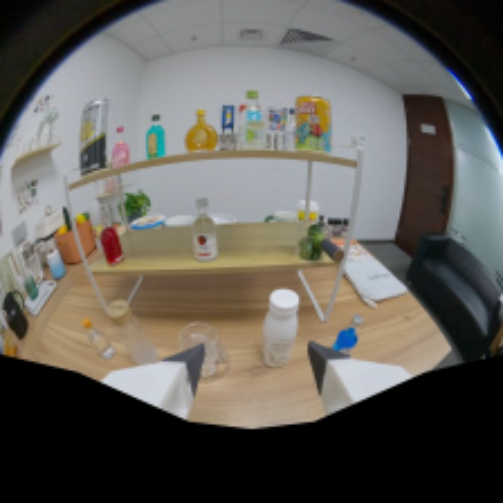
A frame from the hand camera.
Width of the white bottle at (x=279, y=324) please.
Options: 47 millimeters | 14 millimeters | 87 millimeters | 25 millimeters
47 millimeters
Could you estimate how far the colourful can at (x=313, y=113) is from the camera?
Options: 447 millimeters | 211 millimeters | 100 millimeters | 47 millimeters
211 millimeters
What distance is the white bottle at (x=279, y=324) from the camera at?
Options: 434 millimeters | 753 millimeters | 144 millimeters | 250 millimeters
250 millimeters
